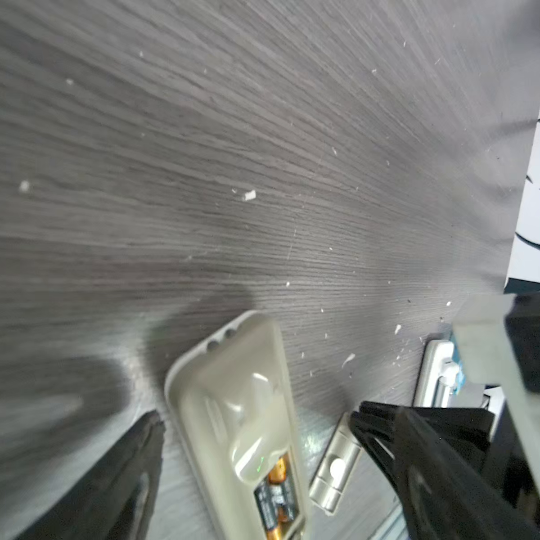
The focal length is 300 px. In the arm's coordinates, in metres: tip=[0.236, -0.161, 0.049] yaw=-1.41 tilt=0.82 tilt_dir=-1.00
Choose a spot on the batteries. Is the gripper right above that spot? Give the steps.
Batteries: at (275, 495)
Going straight down, the gripper lands at: (232, 402)
Offset right in the picture: about 0.023 m
Offset up in the picture: about -0.055 m
Picture right, in the arm's axes = (cos(yaw), sin(yaw)) = (cos(-1.41), sin(-1.41)) = (0.160, -0.987)
Picture up, in the arm's axes = (-sin(yaw), cos(yaw)) = (0.987, 0.160)
Move = offset right * picture right + offset up * picture up = 0.023 * (0.160, -0.987) + (-0.055) * (0.987, 0.160) = (-0.051, -0.032) m
New position = tip + move = (0.236, -0.161) + (-0.051, -0.032) = (0.185, -0.193) m
Distance to move = sqrt((-0.051)^2 + (-0.032)^2) = 0.060 m
Lined up (within 0.02 m)? 0.060 >= 0.02, so no
